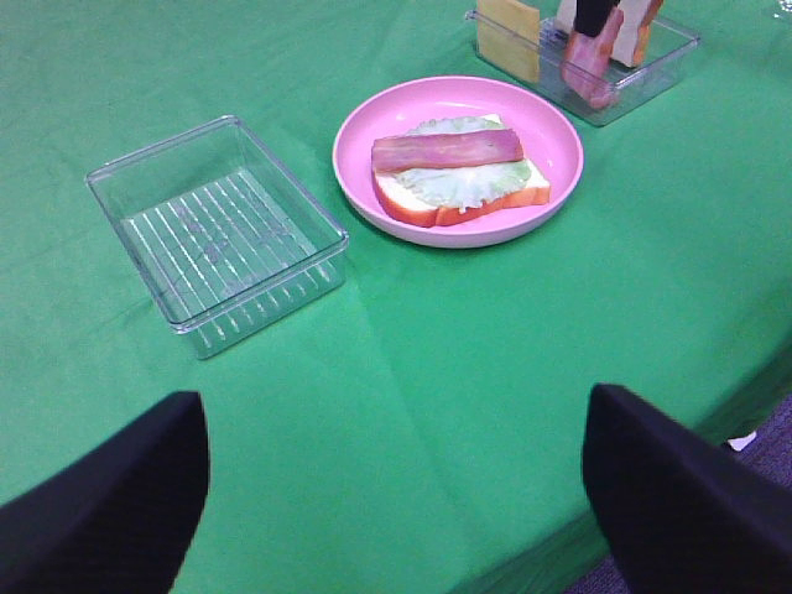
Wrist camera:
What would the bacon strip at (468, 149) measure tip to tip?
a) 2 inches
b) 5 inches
b
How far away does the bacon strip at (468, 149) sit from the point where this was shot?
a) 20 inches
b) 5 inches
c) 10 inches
a
